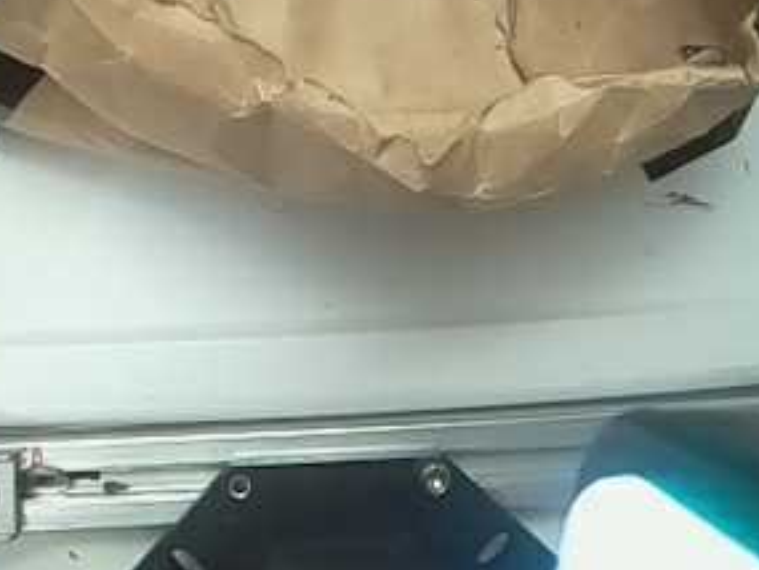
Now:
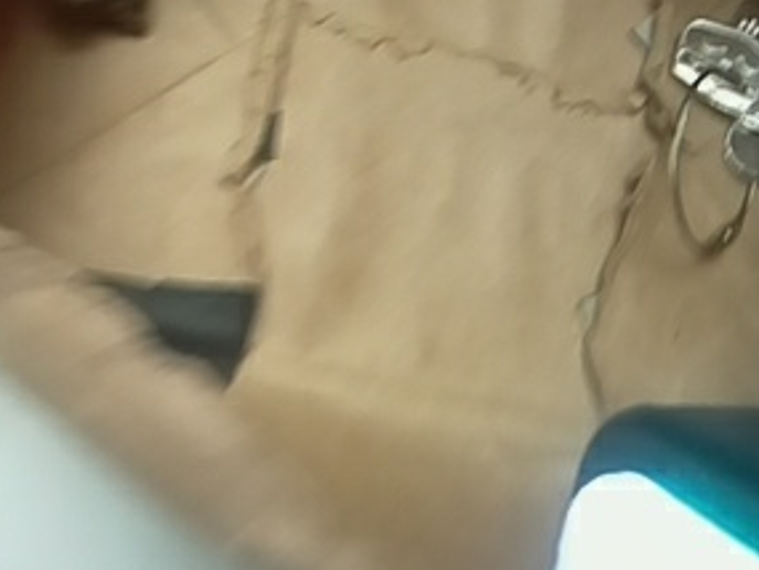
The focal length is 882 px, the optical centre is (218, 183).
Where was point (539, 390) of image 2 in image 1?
[479, 93]
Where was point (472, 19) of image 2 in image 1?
out of view
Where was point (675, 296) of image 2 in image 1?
out of view
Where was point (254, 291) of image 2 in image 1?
hidden
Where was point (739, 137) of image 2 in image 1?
out of view
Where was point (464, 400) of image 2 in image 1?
[422, 114]
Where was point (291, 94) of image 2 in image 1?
out of view
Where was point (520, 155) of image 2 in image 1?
out of view
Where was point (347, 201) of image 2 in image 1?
out of view
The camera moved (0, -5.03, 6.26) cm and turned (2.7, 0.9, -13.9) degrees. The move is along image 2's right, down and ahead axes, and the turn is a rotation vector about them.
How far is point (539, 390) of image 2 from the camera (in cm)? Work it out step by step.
Same point in image 1: (479, 93)
Lens distortion: small
Without the rotation = (479, 93) rotated by (-2.7, -0.9, 13.9) degrees = (472, 198)
Disparity in y = 198 − 390 = -192 px
Pixels from centre = 198 − 183 = 15 px
Depth = (focal length × move down − pixels from centre × move ahead) / disparity = (882 × (-5.03) − 15 × 6.26) / (-192) = (-4436.46 − 93.9) / (-192) = -4530.36 / (-192) = 23.6 cm
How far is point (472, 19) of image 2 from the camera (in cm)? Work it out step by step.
Same point in image 1: out of view, so can't triangulate
Depth ≈ 24.5 cm
